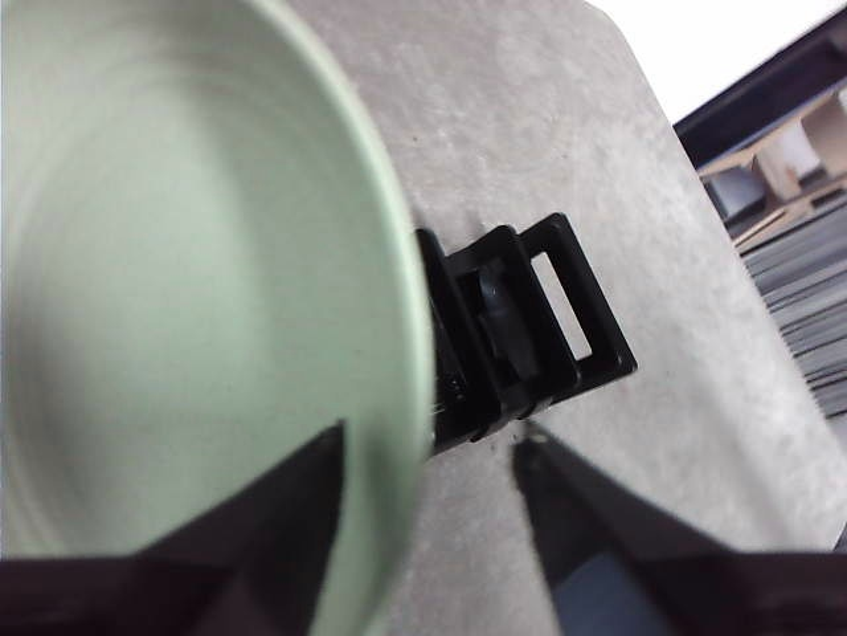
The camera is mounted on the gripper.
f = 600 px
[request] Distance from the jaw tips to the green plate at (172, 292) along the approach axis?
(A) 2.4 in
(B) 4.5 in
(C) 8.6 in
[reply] A
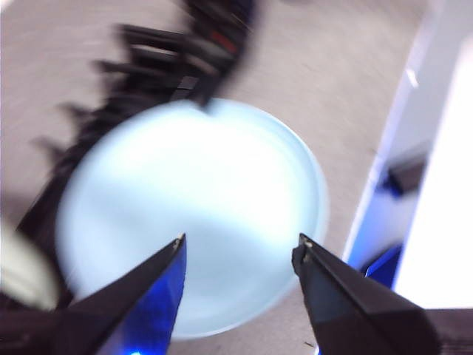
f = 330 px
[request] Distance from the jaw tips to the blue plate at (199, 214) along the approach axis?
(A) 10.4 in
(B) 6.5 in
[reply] B
